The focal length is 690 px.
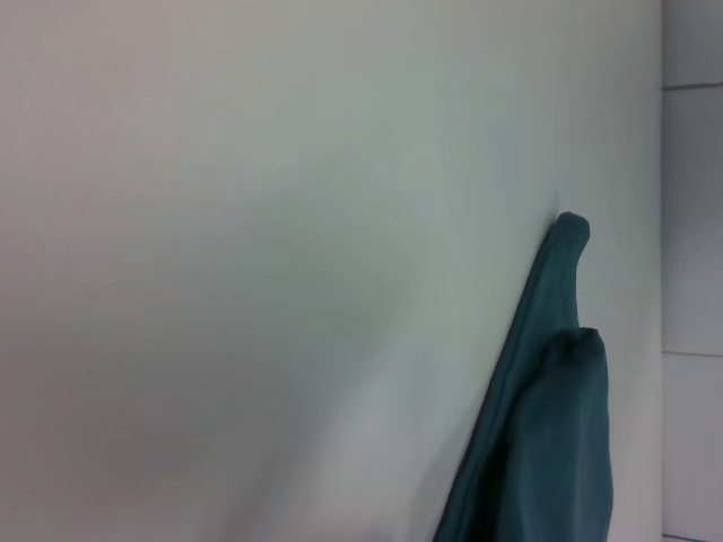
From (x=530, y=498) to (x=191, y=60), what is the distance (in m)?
0.211

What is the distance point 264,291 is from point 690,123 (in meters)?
0.903

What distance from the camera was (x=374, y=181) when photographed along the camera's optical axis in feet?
0.560

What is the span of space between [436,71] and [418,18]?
19 millimetres

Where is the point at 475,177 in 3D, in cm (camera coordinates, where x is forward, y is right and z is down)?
(24.3, 4.3, -3.5)

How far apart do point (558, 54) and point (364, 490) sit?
274mm

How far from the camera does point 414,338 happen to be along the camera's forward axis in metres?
0.197

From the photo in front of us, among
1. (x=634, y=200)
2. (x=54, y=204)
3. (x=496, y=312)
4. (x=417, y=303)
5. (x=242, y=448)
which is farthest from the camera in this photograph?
(x=634, y=200)

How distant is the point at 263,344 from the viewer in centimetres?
13.0

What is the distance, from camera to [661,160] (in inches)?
36.17

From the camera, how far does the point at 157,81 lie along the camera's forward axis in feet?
0.338

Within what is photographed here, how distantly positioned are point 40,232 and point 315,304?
67mm

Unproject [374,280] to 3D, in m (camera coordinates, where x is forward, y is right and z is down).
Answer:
(0.172, 0.005, 0.001)

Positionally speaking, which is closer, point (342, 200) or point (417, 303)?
point (342, 200)

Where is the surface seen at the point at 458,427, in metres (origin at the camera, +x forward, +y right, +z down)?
(0.234, 0.035, 0.052)

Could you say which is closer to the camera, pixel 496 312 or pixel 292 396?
pixel 292 396

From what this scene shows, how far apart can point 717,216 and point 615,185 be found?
439mm

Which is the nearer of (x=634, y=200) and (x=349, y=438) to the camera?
(x=349, y=438)

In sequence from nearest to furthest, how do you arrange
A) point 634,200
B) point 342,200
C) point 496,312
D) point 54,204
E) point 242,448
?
1. point 54,204
2. point 242,448
3. point 342,200
4. point 496,312
5. point 634,200

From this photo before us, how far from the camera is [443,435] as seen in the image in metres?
0.222

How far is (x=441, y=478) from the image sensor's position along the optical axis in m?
0.221

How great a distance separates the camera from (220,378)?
11.8 cm

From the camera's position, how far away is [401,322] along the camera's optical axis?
0.619ft
